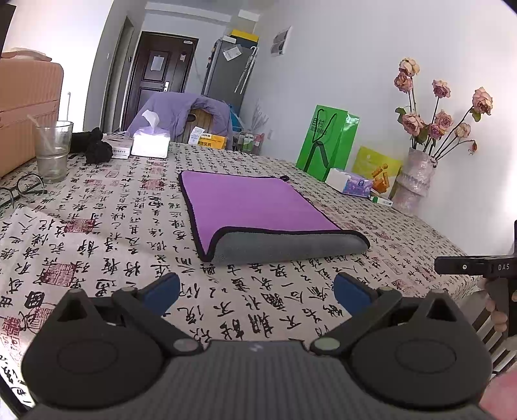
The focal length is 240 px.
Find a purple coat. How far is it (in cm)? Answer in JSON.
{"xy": [173, 107], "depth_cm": 111.8}
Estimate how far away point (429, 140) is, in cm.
65.9
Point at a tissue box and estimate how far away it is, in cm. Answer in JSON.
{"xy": [352, 184], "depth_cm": 75.6}
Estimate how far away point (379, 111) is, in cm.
103.9
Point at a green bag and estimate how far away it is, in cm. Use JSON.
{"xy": [329, 139], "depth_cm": 82.7}
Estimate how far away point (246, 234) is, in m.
0.308
